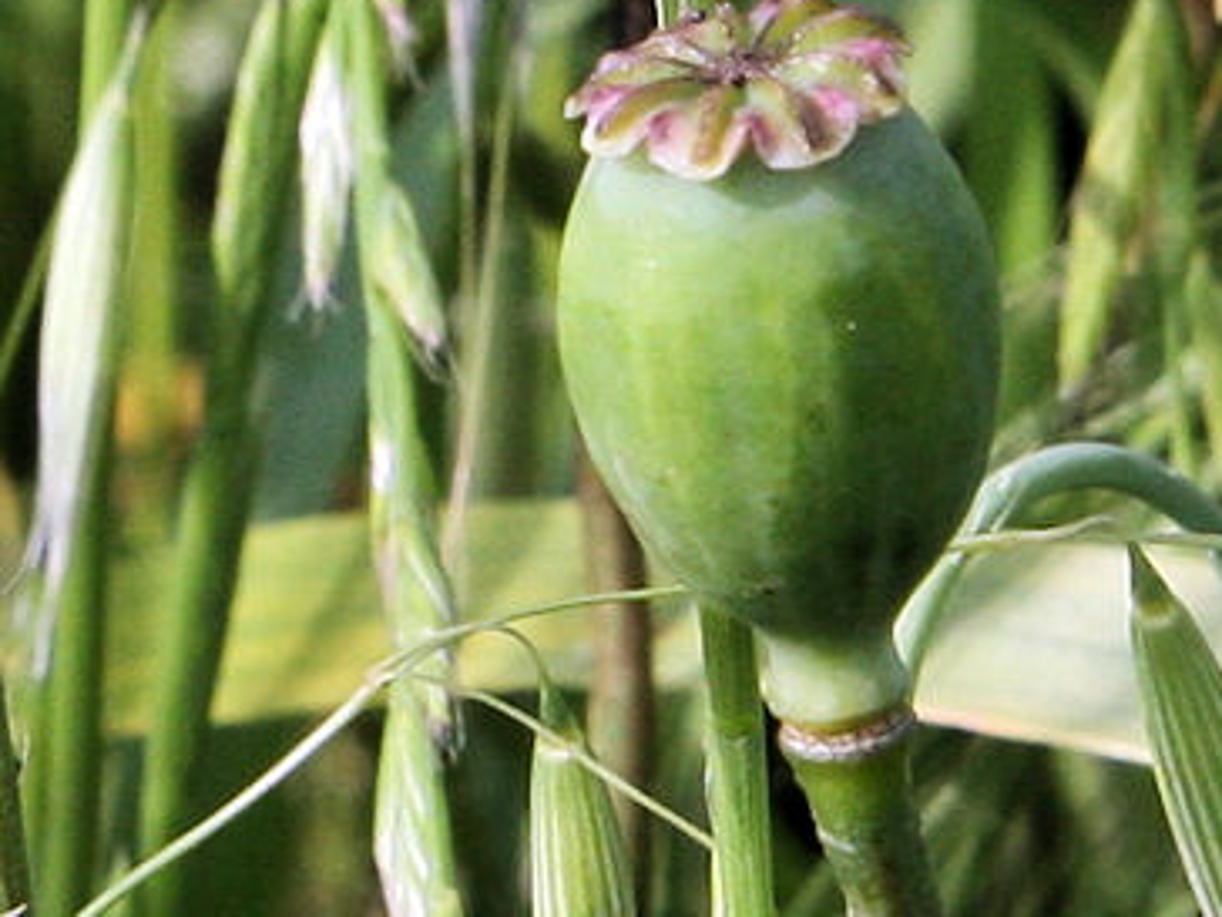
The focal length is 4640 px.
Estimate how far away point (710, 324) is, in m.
0.34
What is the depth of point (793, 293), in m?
0.33
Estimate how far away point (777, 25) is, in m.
0.35
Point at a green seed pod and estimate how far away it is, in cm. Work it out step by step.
Location: (780, 334)
Opposite edges: (733, 11), (840, 717)
Size in the image = √((840 − 733)² + (717 − 11)²) = 714 px
Actual size ≈ 5.2 cm
Depth = focal length × actual size / size in the image = 4640 × 5.2 / 714 = 33.8 cm
